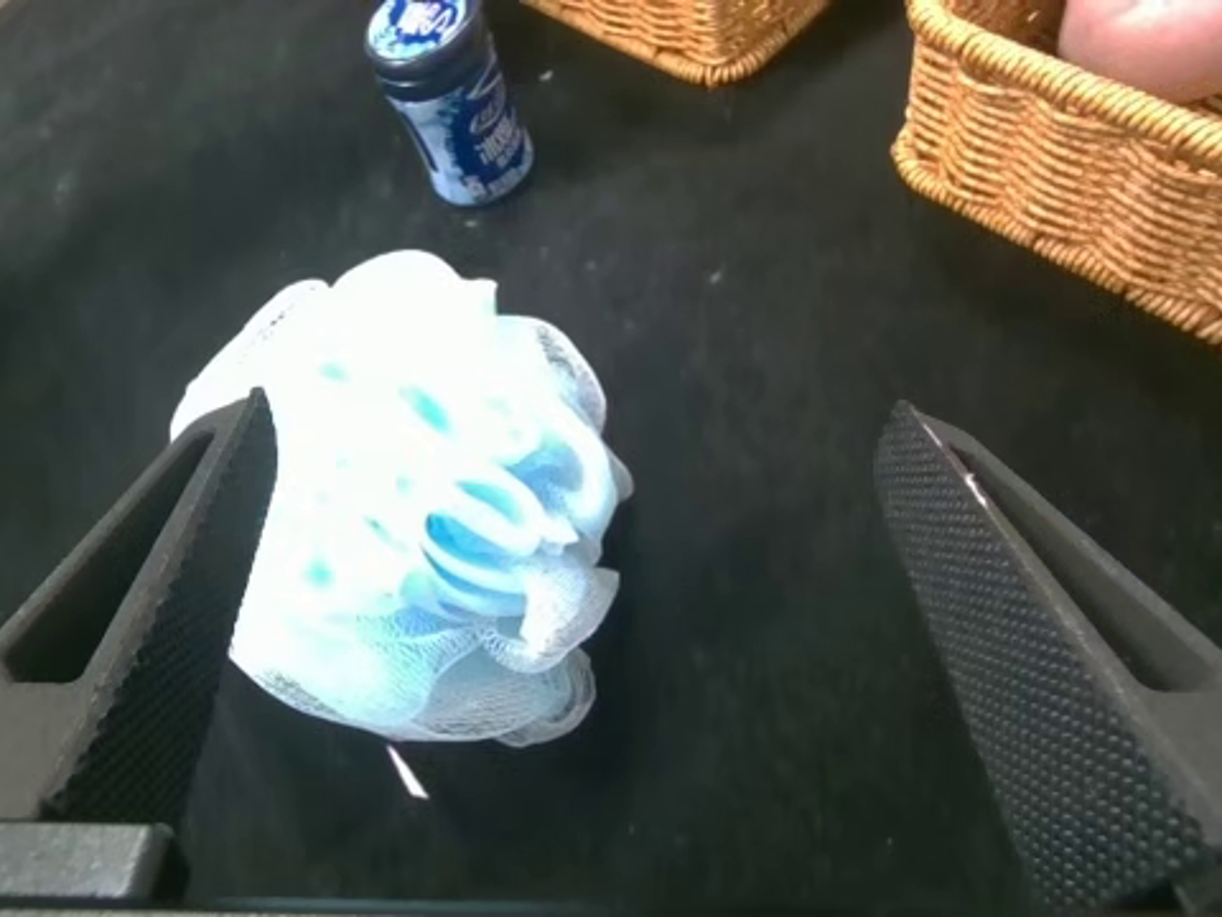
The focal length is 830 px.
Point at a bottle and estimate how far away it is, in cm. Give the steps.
Location: (431, 52)
Opposite edges: (401, 115), (501, 78)
Size in pixels = sqrt((501 - 401)**2 + (115 - 78)**2) = 107 px
Real size ~ 4.3 cm
Distance = focal length * real size / size in pixels = 830 * 4.3 / 107 = 33.4 cm
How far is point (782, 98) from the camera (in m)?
0.347
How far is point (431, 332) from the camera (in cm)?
22.2
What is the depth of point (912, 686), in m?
0.234
